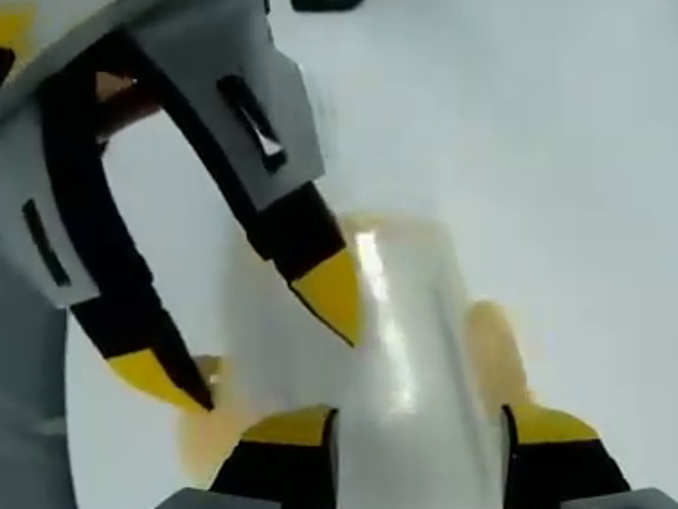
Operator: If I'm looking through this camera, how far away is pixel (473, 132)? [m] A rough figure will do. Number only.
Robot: 0.28
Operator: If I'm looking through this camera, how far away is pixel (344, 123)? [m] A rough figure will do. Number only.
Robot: 0.31
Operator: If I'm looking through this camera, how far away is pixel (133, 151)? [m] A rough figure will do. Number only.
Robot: 0.35
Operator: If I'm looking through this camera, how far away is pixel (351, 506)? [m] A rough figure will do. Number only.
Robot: 0.19
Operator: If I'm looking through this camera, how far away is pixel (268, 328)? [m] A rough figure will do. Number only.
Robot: 0.24
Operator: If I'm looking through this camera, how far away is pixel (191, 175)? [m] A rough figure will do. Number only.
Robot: 0.32
